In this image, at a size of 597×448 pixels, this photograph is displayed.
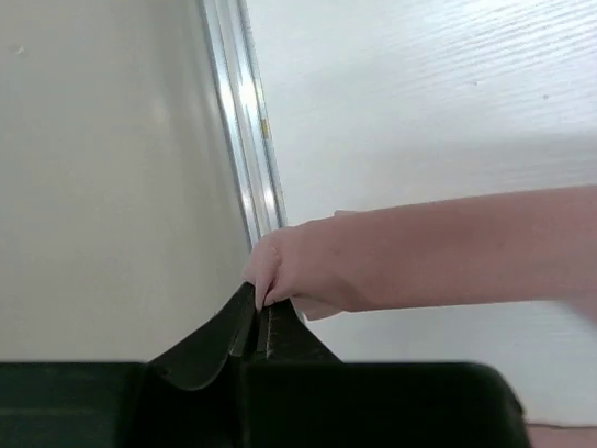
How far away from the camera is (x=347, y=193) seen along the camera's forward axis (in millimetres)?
330

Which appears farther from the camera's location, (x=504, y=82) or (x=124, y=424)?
(x=504, y=82)

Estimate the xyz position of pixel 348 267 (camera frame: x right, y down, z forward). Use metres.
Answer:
(0.017, 0.015, 0.148)

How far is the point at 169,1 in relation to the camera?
1.160ft

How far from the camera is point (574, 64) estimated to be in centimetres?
26.0

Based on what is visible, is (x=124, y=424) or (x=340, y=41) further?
(x=340, y=41)

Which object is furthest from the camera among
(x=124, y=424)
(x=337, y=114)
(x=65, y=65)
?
(x=337, y=114)

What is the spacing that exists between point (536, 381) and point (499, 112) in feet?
0.617

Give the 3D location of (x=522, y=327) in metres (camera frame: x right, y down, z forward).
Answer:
(0.156, 0.072, 0.302)

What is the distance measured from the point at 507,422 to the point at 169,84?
0.359 m

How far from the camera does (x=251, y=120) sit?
353 mm

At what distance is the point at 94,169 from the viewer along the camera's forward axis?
0.275m

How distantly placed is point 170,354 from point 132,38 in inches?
11.80

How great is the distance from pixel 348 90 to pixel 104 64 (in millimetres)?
170

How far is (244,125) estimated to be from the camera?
360 millimetres

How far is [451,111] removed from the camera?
0.290m

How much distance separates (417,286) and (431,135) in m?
0.173

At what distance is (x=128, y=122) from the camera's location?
12.02 inches

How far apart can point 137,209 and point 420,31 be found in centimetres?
22.6

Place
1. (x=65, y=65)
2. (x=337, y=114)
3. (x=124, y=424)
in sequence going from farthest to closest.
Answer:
(x=337, y=114) → (x=65, y=65) → (x=124, y=424)

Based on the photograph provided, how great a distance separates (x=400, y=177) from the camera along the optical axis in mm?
312

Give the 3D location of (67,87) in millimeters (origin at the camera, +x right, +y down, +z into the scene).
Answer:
(-144, -85, 263)

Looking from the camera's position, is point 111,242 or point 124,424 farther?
point 111,242
